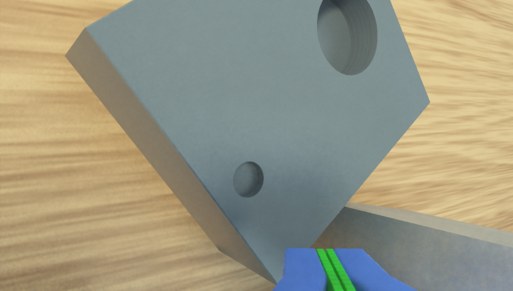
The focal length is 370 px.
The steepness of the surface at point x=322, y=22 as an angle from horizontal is 0°.
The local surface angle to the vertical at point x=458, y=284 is 0°.
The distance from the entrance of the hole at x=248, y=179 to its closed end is 4 millimeters.
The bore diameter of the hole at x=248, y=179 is 13 millimeters.
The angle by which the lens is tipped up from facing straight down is 33°.
